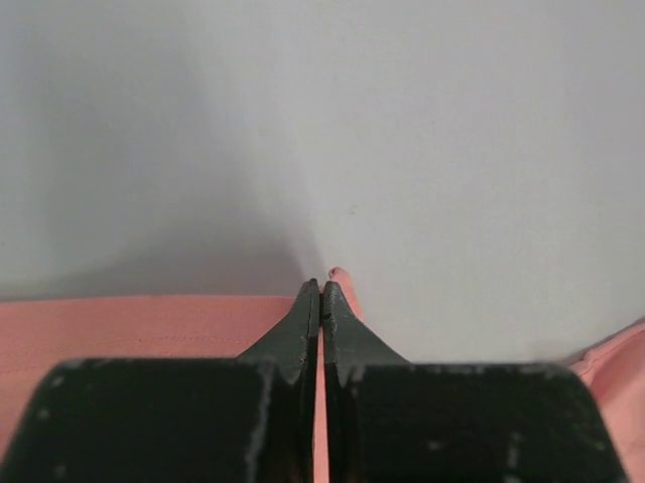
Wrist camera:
* **estimated depth of the surface at (629, 369) (inches):** 11.3
* **range to the surface at (173, 197) (inches):** 6.5
* **the surface at (458, 35)/the surface at (93, 20) farther from lens:** surface at (458, 35)
* **farther from camera (the surface at (386, 247) vs the surface at (38, 195)):** surface at (386, 247)
* **3D dist the surface at (458, 35) to the surface at (93, 20) (inches):** 7.4
